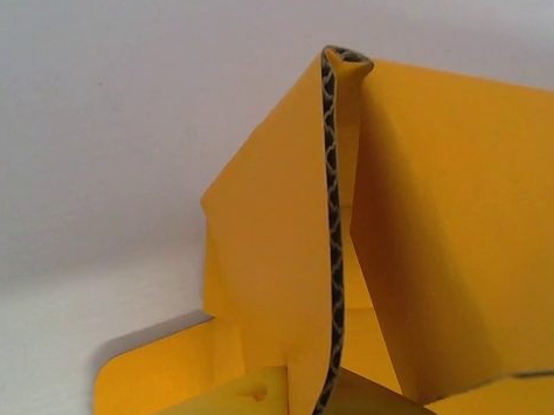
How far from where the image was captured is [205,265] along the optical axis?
16.2 cm

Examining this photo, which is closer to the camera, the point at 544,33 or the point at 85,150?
the point at 85,150

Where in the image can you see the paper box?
(480, 229)

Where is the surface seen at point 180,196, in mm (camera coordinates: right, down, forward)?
(-34, -4, 161)

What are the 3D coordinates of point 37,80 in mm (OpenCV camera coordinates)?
(-77, -41, 150)

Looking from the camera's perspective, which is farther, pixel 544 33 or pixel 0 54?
pixel 544 33

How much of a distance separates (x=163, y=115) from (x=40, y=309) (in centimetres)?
7.5

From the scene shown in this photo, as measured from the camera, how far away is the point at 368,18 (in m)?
0.185

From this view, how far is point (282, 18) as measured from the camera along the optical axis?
0.174 metres

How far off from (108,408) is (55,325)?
0.032m

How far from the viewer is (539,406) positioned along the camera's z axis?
0.199 m

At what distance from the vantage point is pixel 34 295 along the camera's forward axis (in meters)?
0.147

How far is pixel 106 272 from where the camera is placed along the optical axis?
153mm

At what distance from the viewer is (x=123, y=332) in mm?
154

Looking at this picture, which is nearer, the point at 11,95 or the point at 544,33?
the point at 11,95

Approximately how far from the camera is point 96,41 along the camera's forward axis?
0.156 metres

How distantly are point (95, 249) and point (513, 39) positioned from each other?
0.197 meters
